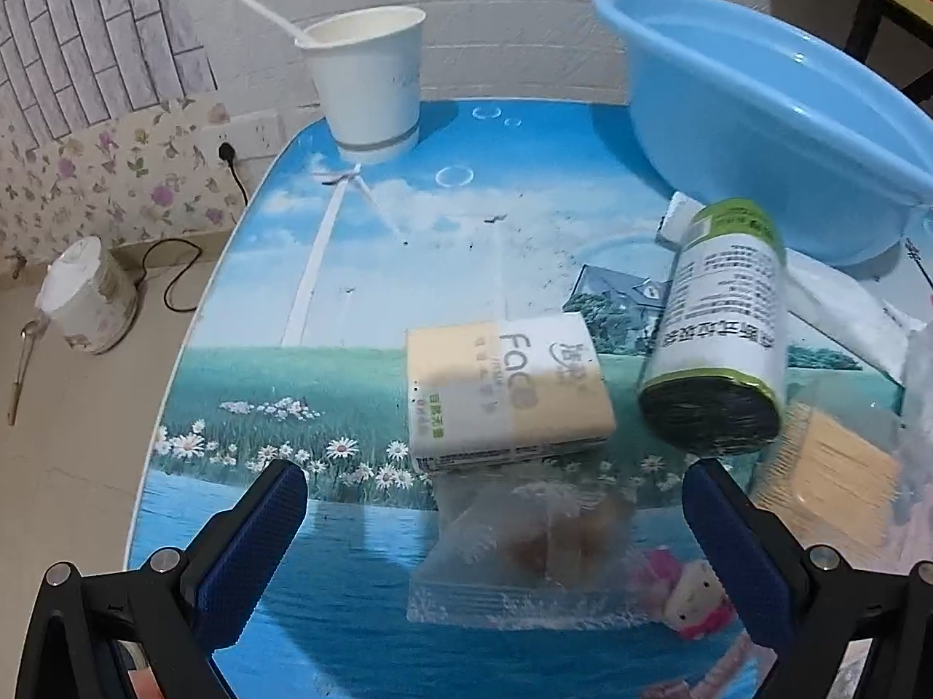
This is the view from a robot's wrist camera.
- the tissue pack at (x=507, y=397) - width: 0.061 m.
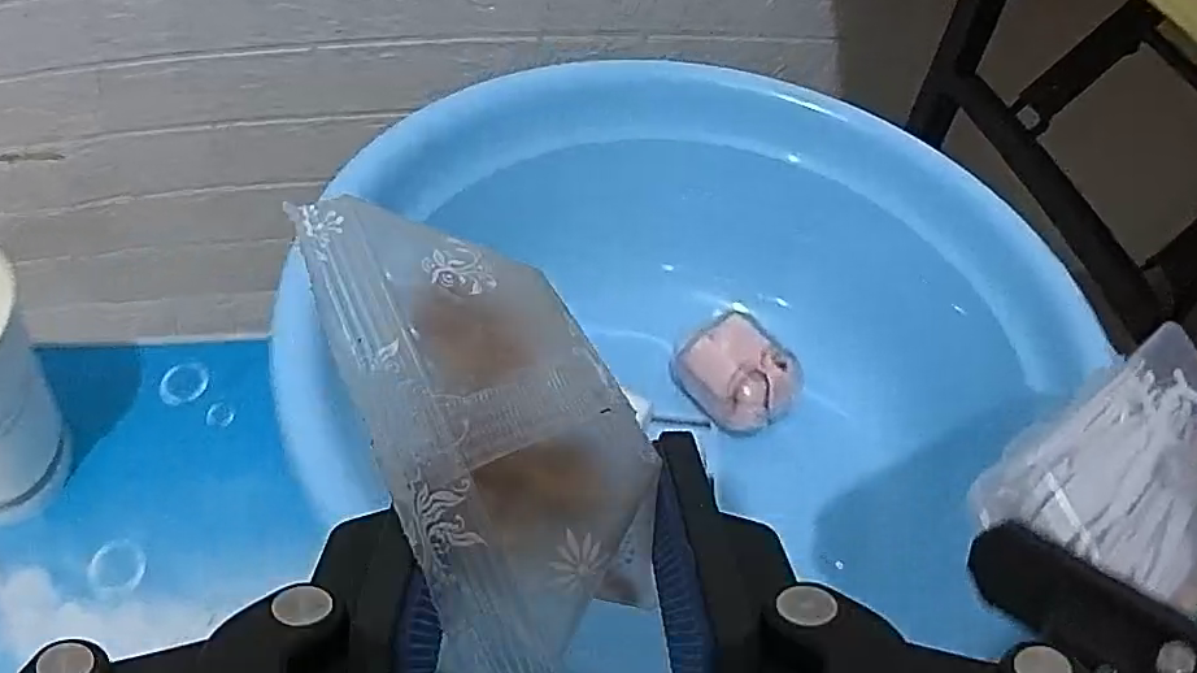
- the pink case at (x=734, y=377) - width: 0.046 m.
